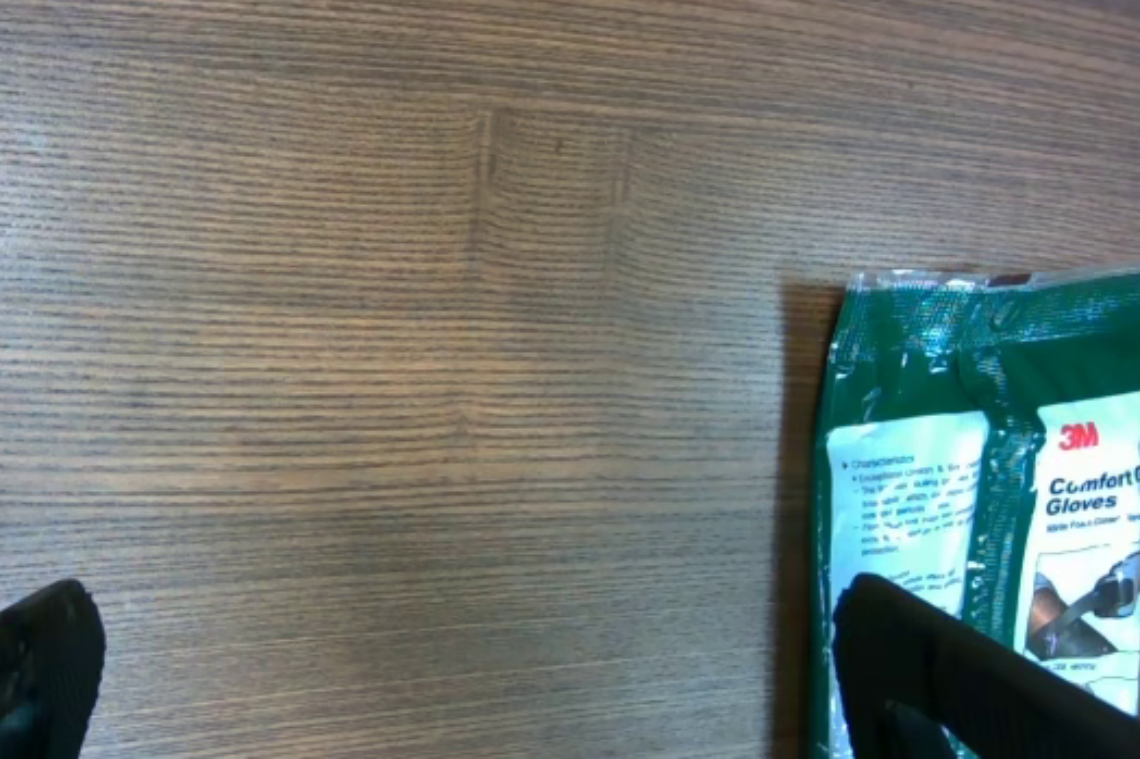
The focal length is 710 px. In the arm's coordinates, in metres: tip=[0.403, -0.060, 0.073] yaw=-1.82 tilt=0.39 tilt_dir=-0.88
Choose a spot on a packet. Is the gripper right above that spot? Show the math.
Packet: at (993, 388)
Spot straight below the gripper: (384, 454)
Gap right in the picture ~ 0.181 m
Gap up in the picture ~ 0.014 m
Picture right, in the arm's axes = (cos(yaw), sin(yaw)) = (cos(-1.82), sin(-1.82)) = (-0.247, -0.969)
Picture up, in the arm's axes = (-sin(yaw), cos(yaw)) = (0.969, -0.247)
Move = gap right * picture right + gap up * picture up = 0.181 * (-0.247, -0.969) + 0.014 * (0.969, -0.247) = (-0.031, -0.179) m
Goal = tip + move = (0.403, -0.060) + (-0.031, -0.179) = (0.372, -0.239) m
Distance to move = sqrt((-0.031)**2 + (-0.179)**2) = 0.182 m
Lined up (within 0.02 m)? 0.182 >= 0.02, so no
